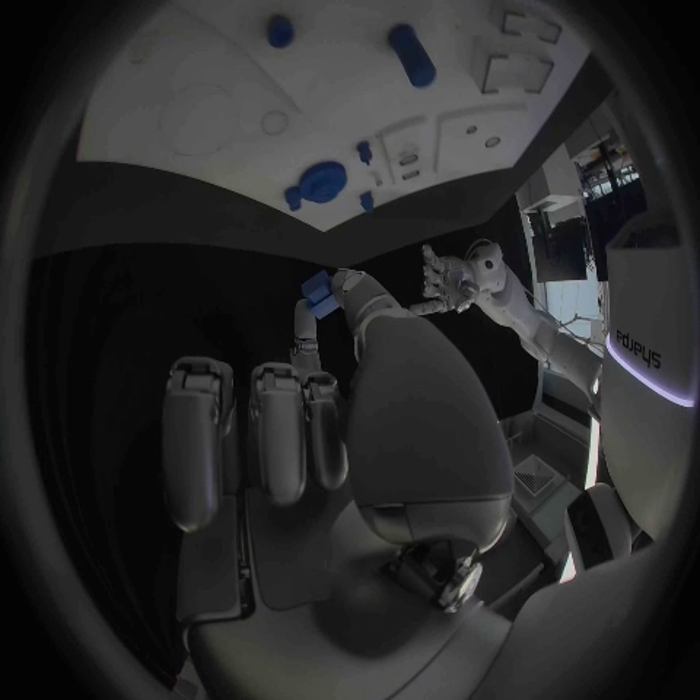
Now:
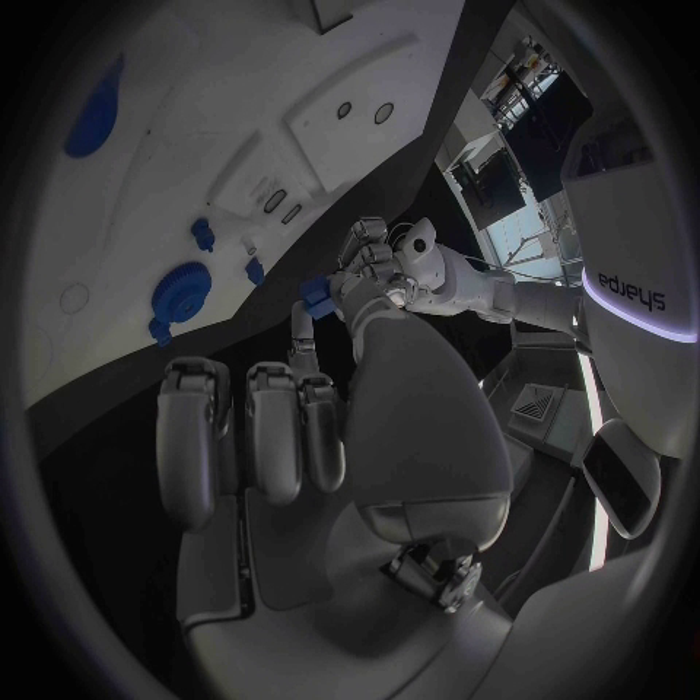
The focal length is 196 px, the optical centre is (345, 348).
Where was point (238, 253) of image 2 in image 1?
[369, 179]
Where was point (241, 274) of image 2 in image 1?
[355, 198]
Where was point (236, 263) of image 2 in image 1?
[364, 185]
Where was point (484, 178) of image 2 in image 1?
[557, 236]
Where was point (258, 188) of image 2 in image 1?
[406, 146]
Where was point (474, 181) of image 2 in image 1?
[547, 234]
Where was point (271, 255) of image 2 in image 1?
[383, 196]
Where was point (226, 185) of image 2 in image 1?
[394, 133]
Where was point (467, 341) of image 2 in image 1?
[495, 377]
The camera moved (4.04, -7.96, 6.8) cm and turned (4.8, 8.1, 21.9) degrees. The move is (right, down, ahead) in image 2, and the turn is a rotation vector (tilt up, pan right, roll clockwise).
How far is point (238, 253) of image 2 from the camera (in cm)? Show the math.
Match in image 1: (369, 179)
Lens distortion: too large to triangulate
Estimated depth ≈ 18.2 cm
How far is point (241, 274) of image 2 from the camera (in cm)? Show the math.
Match in image 1: (355, 198)
Lens distortion: too large to triangulate
Estimated depth ≈ 22.2 cm
